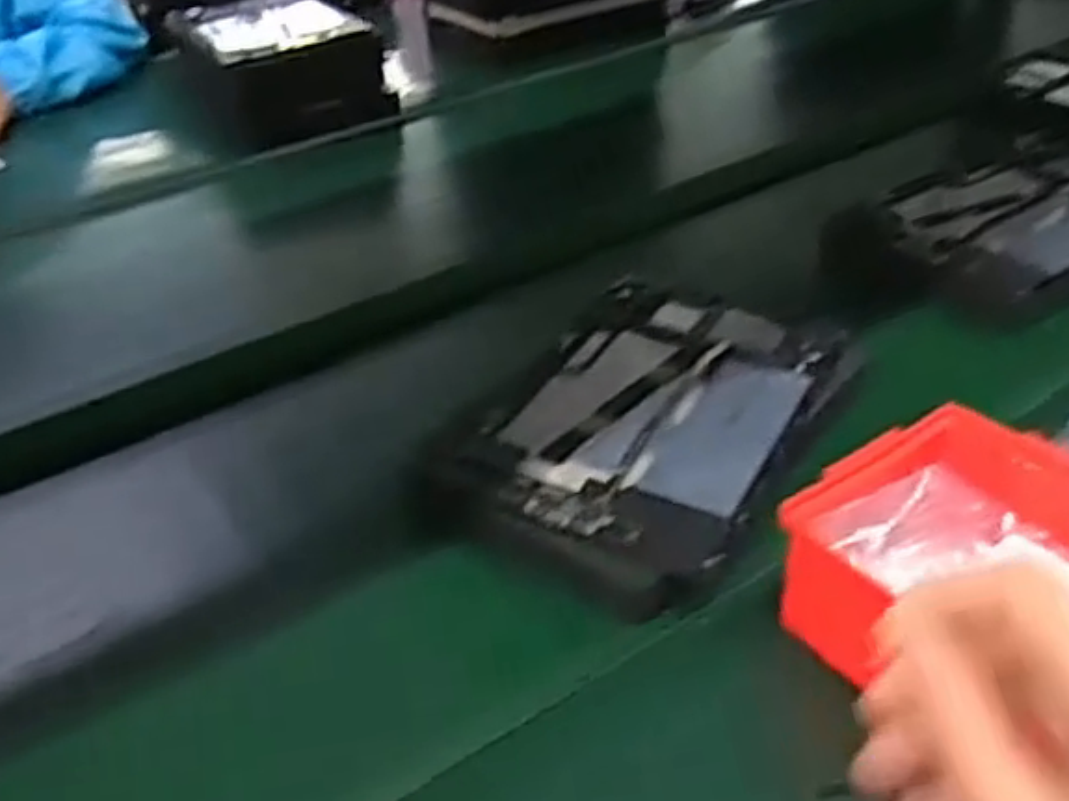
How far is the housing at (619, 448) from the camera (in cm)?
61.2
